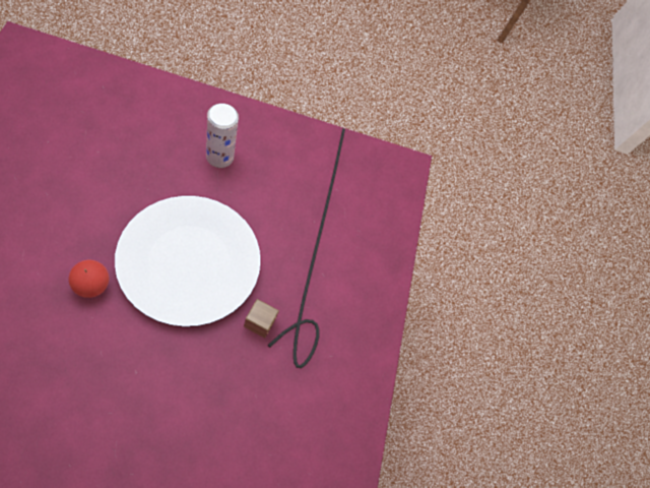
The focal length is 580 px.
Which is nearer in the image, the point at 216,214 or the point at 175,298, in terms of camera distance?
the point at 175,298

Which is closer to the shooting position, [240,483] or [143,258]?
[240,483]

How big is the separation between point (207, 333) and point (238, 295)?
0.082 metres

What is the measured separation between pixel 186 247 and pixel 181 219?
5.5 centimetres

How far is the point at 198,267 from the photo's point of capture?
3.325 feet

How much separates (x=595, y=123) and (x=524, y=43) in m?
0.442

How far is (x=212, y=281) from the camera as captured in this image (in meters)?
1.009

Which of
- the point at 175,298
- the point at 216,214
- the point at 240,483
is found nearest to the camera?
the point at 240,483

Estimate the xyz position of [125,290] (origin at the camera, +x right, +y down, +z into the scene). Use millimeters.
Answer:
(-329, 76, 952)

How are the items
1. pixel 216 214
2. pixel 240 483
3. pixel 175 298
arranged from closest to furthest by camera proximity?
pixel 240 483 < pixel 175 298 < pixel 216 214

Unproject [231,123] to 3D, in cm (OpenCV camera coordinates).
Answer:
(-16.3, -20.8, 99.9)

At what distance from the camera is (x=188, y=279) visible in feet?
3.284

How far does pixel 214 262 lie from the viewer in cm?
102.4

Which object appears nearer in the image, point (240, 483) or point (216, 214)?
point (240, 483)

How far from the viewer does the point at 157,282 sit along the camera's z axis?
98.8 cm

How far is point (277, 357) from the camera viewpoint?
0.979 metres

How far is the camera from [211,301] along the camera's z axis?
988mm

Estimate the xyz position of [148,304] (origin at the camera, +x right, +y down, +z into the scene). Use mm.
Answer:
(-292, 100, 955)

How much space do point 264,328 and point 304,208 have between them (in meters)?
0.270

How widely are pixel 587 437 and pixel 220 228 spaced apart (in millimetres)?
1307

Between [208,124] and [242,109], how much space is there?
18.9 cm

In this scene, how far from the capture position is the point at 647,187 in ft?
7.138

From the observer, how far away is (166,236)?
40.39 inches
